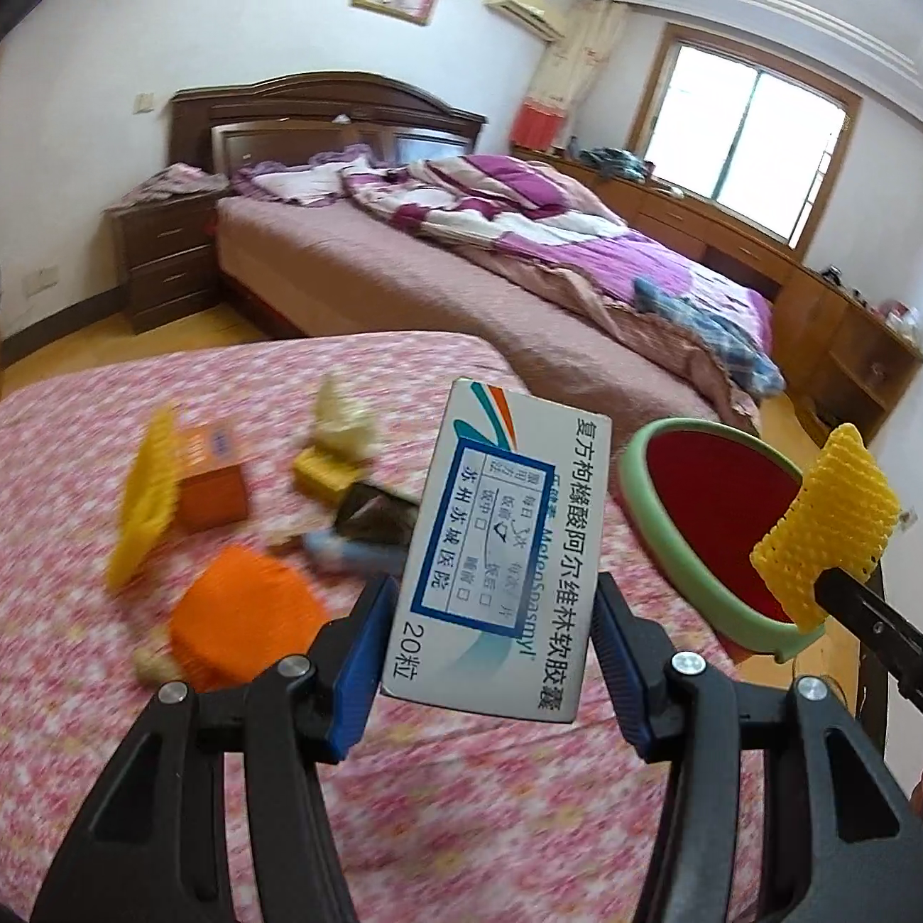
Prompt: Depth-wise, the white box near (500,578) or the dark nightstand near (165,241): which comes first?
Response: the white box

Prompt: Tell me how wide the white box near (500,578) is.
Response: about 48 millimeters

